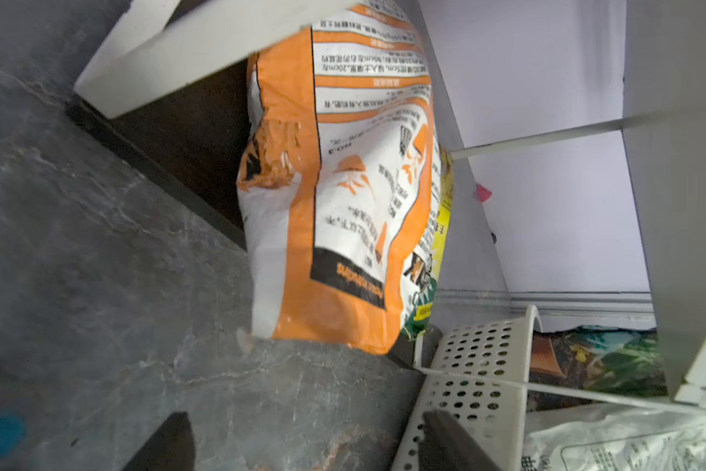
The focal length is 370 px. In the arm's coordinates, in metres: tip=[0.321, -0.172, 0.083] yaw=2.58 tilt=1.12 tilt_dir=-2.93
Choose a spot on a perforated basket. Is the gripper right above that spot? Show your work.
Perforated basket: at (485, 352)
Going straight down, the gripper lands at: (149, 396)
Offset right in the image ~ 0.282 m
Offset up in the image ~ -0.008 m (measured in the arm's xy plane; from this camera angle, the point appears above the landing spot)
Image right, in the arm's axes = (cos(yaw), sin(yaw)) = (cos(2.58), sin(2.58)) = (-0.846, 0.533)
Image up, in the arm's axes = (-sin(yaw), cos(yaw)) = (-0.533, -0.846)
Move = offset right * image right + offset up * image up = 0.282 * (-0.846, 0.533) + (-0.008) * (-0.533, -0.846) = (-0.234, 0.157) m
Target = tip + move = (0.321, -0.172) + (-0.234, 0.157) = (0.087, -0.015) m
Distance to move = sqrt((-0.234)**2 + 0.157**2) = 0.282 m
Lined up (within 0.02 m)? 0.282 >= 0.02, so no
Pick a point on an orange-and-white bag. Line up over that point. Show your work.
Orange-and-white bag: at (341, 163)
Going straight down, the gripper lands at: (149, 396)
Offset right in the image ~ 0.015 m
Offset up in the image ~ 0.071 m
Image right, in the arm's axes = (cos(yaw), sin(yaw)) = (cos(2.58), sin(2.58)) = (-0.846, 0.533)
Image up, in the arm's axes = (-sin(yaw), cos(yaw)) = (-0.533, -0.846)
Move = offset right * image right + offset up * image up = 0.015 * (-0.846, 0.533) + 0.071 * (-0.533, -0.846) = (-0.051, -0.052) m
Target = tip + move = (0.321, -0.172) + (-0.051, -0.052) = (0.270, -0.224) m
Distance to move = sqrt((-0.051)**2 + (-0.052)**2) = 0.073 m
Lined up to begin with (within 0.02 m)? 0.073 >= 0.02, so no
